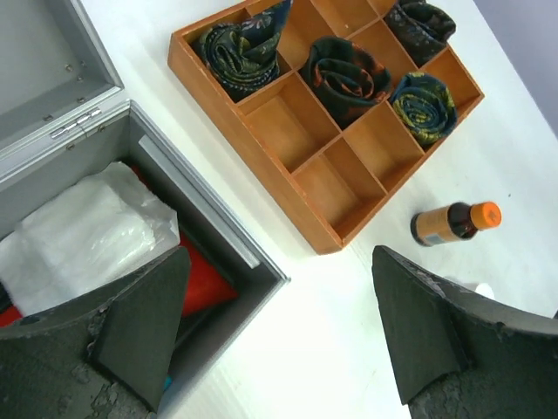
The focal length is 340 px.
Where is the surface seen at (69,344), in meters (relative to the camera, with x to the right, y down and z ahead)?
(-0.042, 0.026, 0.065)

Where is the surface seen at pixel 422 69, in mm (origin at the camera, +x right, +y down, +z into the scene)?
(181, -182, 441)

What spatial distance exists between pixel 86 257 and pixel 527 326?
0.225 meters

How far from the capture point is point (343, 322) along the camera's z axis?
14.43 inches

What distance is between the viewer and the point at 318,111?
365 millimetres

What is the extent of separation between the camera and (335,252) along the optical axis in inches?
13.66

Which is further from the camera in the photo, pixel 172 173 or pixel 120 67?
pixel 120 67

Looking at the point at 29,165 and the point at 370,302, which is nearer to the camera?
the point at 29,165

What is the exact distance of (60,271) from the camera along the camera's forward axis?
0.678 ft

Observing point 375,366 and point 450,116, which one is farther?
point 450,116

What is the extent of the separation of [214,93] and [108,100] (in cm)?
13.1

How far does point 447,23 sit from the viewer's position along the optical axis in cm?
45.4

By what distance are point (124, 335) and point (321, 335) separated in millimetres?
294

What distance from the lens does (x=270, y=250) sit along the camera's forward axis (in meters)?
0.352

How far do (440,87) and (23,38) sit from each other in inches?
16.42

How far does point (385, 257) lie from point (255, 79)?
0.261 metres

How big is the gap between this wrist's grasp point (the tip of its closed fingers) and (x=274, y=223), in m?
0.212

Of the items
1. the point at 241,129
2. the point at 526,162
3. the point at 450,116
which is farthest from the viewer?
the point at 526,162

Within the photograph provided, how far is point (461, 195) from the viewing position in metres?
0.485

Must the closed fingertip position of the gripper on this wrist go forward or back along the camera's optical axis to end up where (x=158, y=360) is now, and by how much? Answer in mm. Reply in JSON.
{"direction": "back", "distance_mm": 39}

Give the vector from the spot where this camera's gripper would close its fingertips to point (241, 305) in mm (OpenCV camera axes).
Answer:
(-29, 51, 98)

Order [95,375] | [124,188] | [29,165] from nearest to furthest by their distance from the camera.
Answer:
[95,375]
[29,165]
[124,188]

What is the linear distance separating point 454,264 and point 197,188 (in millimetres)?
374

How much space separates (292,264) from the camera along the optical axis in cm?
35.8

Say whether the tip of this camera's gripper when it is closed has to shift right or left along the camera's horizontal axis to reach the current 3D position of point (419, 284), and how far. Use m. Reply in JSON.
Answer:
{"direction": "right", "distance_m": 0.042}

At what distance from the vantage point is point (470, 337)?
0.071m

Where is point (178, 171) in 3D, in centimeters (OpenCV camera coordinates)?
(-7.0, -2.5, 22.5)
